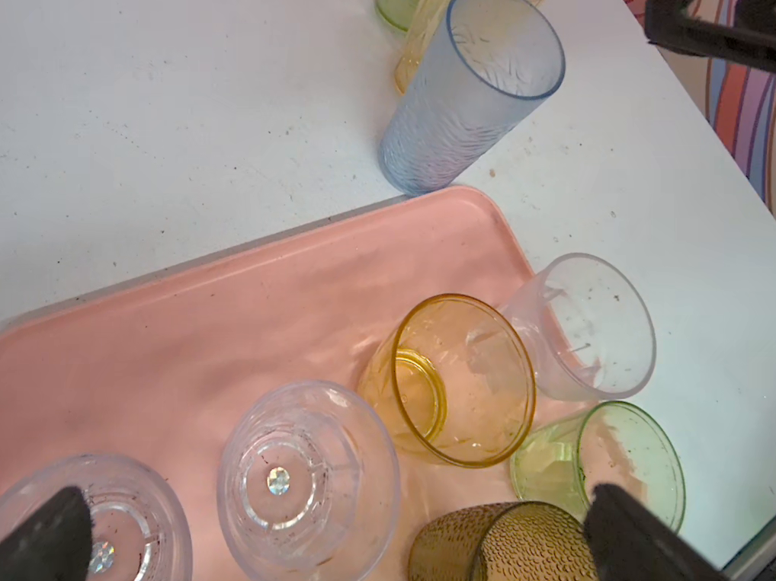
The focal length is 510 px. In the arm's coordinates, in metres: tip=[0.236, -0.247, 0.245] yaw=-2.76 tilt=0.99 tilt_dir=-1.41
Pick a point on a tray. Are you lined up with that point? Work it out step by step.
Tray: at (138, 374)
Spot straight below the gripper: (208, 519)
Error right in the picture ≈ -0.049 m
Error up in the picture ≈ 0.071 m
Picture right, in the arm's axes = (cos(yaw), sin(yaw)) = (cos(-2.76), sin(-2.76)) = (-0.928, -0.372)
Picture up, in the arm's axes = (-sin(yaw), cos(yaw)) = (0.372, -0.928)
Move = error right × picture right + error up × picture up = -0.049 × (-0.928, -0.372) + 0.071 × (0.372, -0.928) = (0.072, -0.048) m
Goal = tip + move = (0.236, -0.247) + (0.072, -0.048) = (0.308, -0.295) m
Length of the move = √(0.072² + (-0.048)²) = 0.087 m
Lined up (within 0.02 m)? 0.087 ≥ 0.02, so no
